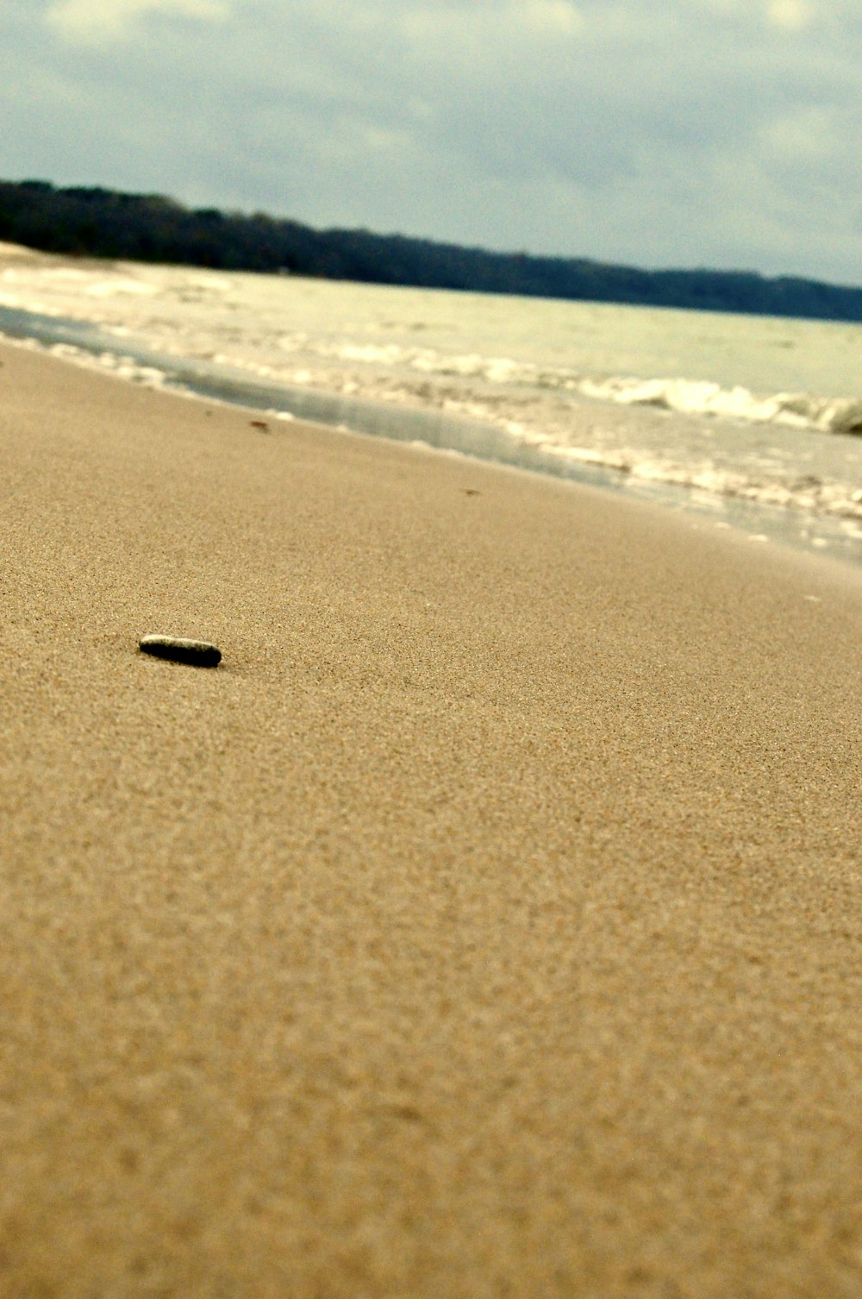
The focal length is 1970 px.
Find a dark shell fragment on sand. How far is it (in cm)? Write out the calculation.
Pixel: (182, 649)
Endpoints: (140, 642), (221, 657)
Apparent size = √((221 − 140)² + (657 − 642)²) = 82 px
True size ≈ 4.2 cm
Distance = focal length × true size ÷ apparent size = 1970 × 4.2 ÷ 82 = 100.9 cm
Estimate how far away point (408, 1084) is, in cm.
69.6
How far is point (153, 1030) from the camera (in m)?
0.697
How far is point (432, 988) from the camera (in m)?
0.742
